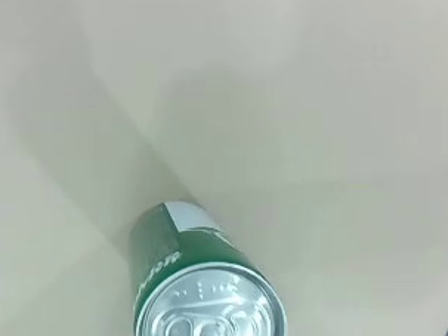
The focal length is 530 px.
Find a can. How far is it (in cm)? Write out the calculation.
Location: (210, 324)
Edge pixels: (135, 305), (278, 298)
Span in the image = sqrt((278 - 135)**2 + (305 - 298)**2) = 143 px
True span ~ 4.6 cm
Depth = focal length * true span / span in the image = 530 * 4.6 / 143 = 17.0 cm
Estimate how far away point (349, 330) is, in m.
0.333
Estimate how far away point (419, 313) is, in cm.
33.9
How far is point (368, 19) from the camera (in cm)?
29.0
